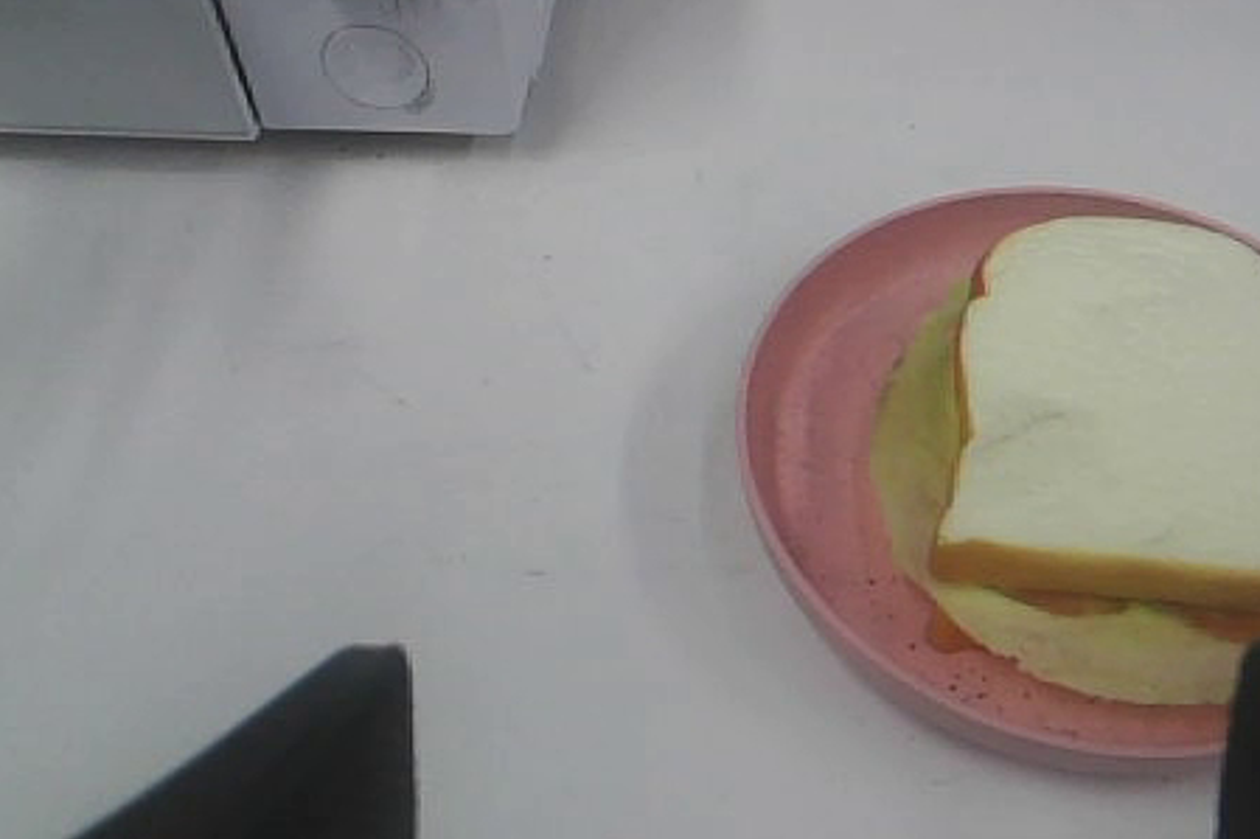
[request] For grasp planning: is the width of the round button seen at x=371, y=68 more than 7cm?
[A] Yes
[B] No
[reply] B
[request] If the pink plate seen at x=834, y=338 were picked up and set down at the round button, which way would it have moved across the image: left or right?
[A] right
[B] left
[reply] B
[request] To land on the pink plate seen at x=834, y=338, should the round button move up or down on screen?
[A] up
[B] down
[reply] B
